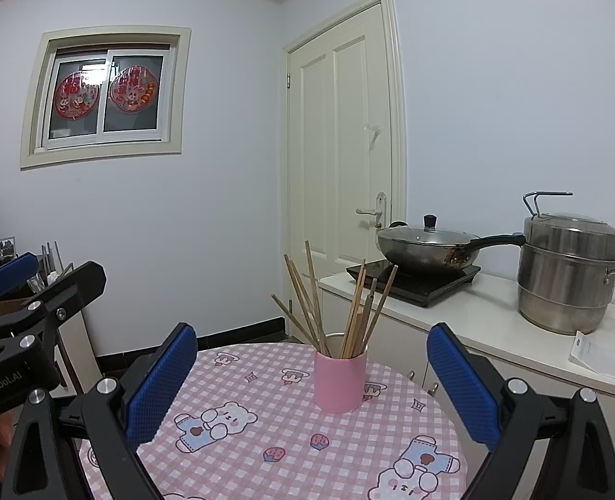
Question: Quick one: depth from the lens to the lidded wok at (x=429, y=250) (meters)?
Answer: It's roughly 0.68m from the lens.

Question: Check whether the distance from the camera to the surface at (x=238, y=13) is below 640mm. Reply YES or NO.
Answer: NO

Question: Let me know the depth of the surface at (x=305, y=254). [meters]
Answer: Its depth is about 1.79m.

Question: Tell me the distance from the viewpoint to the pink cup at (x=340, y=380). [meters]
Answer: About 0.39m from the camera.

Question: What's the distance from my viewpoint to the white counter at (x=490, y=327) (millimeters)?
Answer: Roughly 509mm.

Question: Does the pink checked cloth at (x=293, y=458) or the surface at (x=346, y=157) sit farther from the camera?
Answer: I think the surface at (x=346, y=157).

